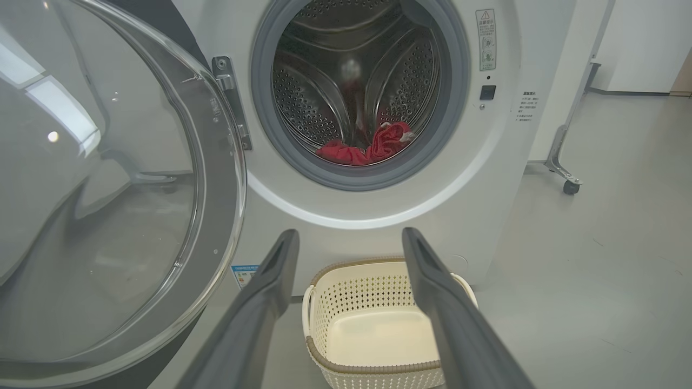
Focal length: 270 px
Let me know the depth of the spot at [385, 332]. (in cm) about 56.3 cm
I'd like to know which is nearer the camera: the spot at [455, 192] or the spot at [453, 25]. the spot at [453, 25]
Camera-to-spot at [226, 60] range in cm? about 36.0 cm
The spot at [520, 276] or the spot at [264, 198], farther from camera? the spot at [520, 276]
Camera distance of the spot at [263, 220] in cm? about 51.0 cm
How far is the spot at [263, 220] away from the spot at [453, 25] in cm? about 44.0 cm
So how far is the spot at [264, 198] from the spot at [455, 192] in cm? about 34.7 cm
